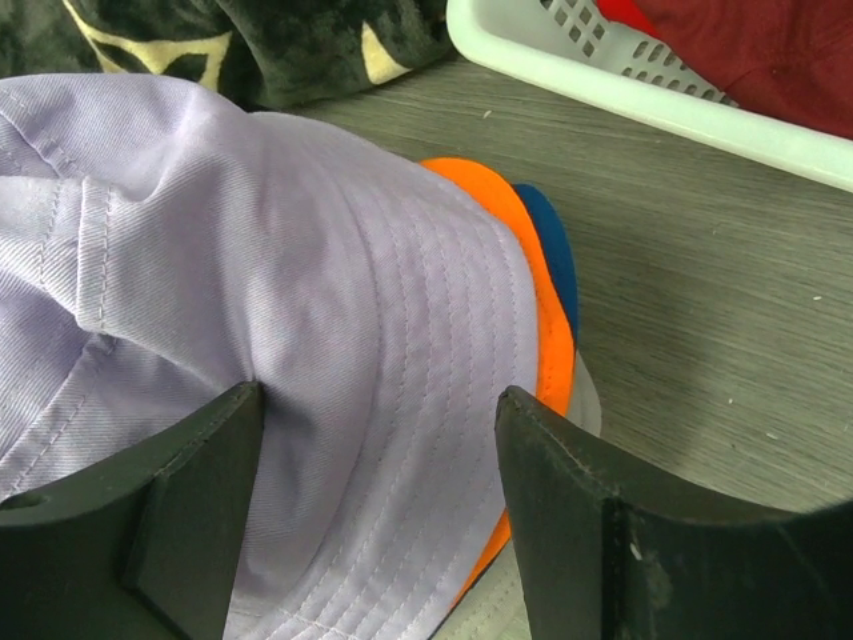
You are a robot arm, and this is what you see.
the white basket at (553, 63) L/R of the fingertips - right
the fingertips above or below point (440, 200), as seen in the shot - below
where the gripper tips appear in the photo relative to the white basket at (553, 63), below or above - below
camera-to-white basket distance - 9 in
